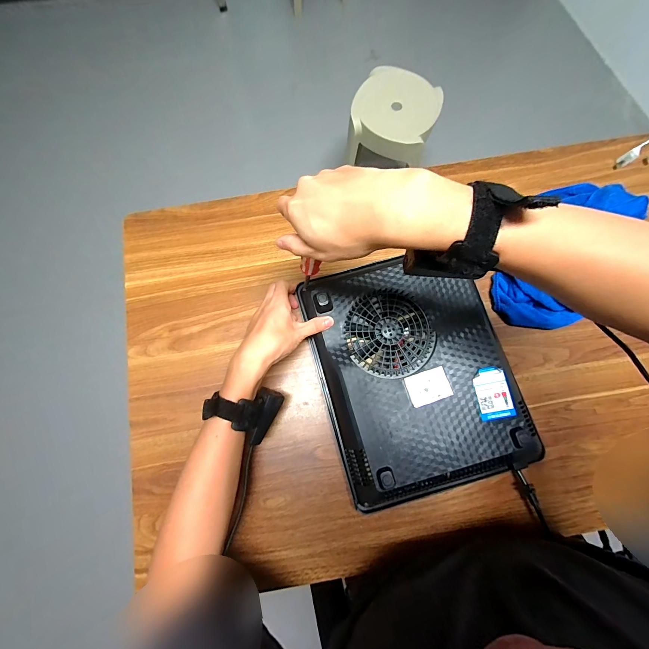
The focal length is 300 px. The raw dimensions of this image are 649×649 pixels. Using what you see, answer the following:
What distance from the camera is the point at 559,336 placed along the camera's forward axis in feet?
1.521

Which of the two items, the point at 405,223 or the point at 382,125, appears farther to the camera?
the point at 382,125

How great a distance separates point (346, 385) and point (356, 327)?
0.268ft

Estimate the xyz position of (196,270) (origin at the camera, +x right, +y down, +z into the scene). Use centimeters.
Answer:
(-21.0, -8.9, 48.8)

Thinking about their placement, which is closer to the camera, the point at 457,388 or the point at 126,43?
the point at 457,388

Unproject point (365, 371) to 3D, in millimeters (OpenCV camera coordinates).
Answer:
(56, 64, 408)

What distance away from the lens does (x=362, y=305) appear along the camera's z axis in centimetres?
42.6

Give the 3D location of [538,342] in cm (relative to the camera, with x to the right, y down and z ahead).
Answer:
(33.2, 2.9, 46.0)

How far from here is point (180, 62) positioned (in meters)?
1.867

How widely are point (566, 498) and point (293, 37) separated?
2.365 metres

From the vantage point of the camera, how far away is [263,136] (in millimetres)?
2020

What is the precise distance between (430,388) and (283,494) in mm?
256

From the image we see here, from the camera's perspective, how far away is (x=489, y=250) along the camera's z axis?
0.205m

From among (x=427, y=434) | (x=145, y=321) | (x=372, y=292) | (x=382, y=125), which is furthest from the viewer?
(x=382, y=125)

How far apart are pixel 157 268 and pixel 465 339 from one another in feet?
1.604

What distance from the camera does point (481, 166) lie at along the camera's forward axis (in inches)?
20.26

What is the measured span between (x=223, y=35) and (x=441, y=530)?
2.390 metres

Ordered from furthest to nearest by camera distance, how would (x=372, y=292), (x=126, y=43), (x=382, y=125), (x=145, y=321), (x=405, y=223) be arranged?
(x=126, y=43), (x=382, y=125), (x=145, y=321), (x=372, y=292), (x=405, y=223)

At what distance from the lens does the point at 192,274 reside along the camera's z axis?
48.5cm

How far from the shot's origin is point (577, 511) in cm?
41.8

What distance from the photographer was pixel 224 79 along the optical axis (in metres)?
1.840

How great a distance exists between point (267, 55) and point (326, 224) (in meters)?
2.127
